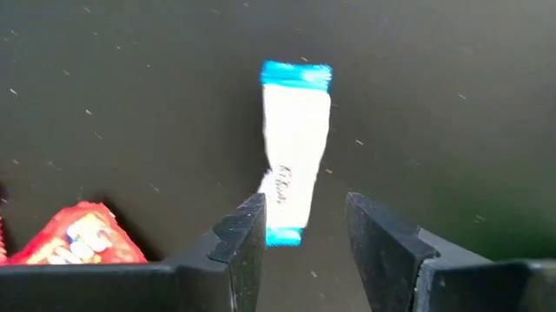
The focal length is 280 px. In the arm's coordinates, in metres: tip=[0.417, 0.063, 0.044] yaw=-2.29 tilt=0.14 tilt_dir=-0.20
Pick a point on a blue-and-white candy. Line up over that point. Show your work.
Blue-and-white candy: pixel (295, 147)
Spot straight below the gripper: (309, 179)
Offset right in the image ≈ -0.007 m
Offset up in the image ≈ 0.016 m
Image right, in the arm's axes = (cos(yaw), sin(yaw)) = (cos(-2.29), sin(-2.29)) = (-0.659, -0.752)
Image up, in the arm's axes = (-sin(yaw), cos(yaw)) = (0.752, -0.659)
Move = offset right × image right + offset up × image up = -0.007 × (-0.659, -0.752) + 0.016 × (0.752, -0.659) = (0.017, -0.005) m
Goal = tip + move = (0.417, 0.063) + (0.017, -0.005) = (0.434, 0.058) m
Distance to move = √(0.017² + (-0.005)²) = 0.018 m
Lined up before the move (within 0.02 m)? 0.018 < 0.02, so yes
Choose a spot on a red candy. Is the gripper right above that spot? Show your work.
Red candy: pixel (76, 236)
Spot straight below the gripper: (309, 179)
Offset right in the image ≈ -0.128 m
Offset up in the image ≈ -0.036 m
Image right, in the arm's axes = (cos(yaw), sin(yaw)) = (cos(-2.29), sin(-2.29)) = (-0.659, -0.752)
Image up, in the arm's axes = (-sin(yaw), cos(yaw)) = (0.752, -0.659)
Move = offset right × image right + offset up × image up = -0.128 × (-0.659, -0.752) + (-0.036) × (0.752, -0.659) = (0.057, 0.120) m
Goal = tip + move = (0.417, 0.063) + (0.057, 0.120) = (0.474, 0.183) m
Distance to move = √(0.057² + 0.120²) = 0.133 m
Lined up (within 0.02 m)? 0.133 ≥ 0.02, so no
